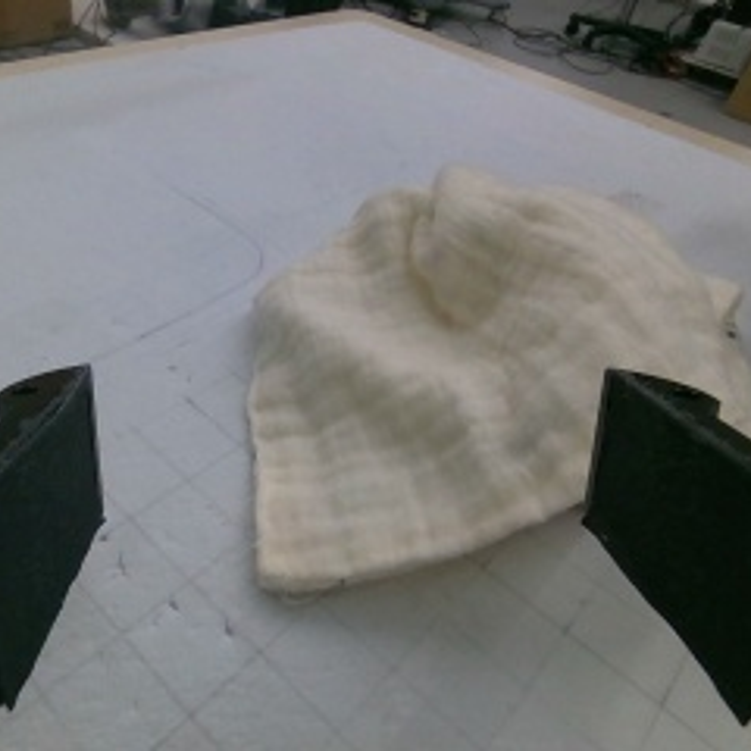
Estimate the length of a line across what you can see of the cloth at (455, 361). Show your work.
Actual size ~ 13.1 cm
Endpoints: (256, 436), (692, 273)
Size in the image = sqrt((692 - 256)**2 + (436 - 273)**2) = 465 px
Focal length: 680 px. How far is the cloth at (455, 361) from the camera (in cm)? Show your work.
Distance from the camera = focal length * actual size / size in the image = 680 * 13.1 / 465 = 19.2 cm
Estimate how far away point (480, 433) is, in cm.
17.0
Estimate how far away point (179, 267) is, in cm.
26.2
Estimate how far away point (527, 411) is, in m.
0.170
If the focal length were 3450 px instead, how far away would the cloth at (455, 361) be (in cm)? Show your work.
Distance from the camera = focal length * actual size / size in the image = 3450 * 13.1 / 465 = 97.2 cm
